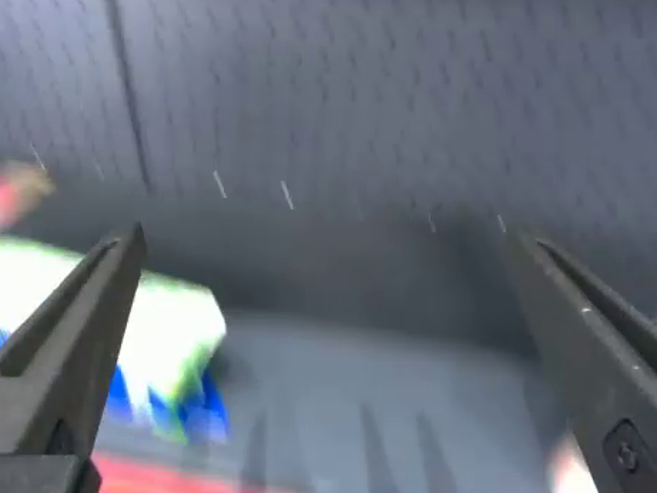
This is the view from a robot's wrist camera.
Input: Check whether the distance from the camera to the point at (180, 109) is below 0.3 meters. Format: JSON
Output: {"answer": false}
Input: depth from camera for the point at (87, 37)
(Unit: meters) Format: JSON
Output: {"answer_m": 0.42}
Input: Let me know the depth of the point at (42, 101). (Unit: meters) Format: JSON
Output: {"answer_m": 0.46}
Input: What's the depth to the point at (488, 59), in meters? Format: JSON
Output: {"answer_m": 0.40}
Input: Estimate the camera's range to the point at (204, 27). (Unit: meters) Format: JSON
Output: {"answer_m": 0.41}
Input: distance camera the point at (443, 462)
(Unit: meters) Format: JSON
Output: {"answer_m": 0.31}
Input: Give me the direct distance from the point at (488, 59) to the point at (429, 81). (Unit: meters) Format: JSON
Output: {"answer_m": 0.05}
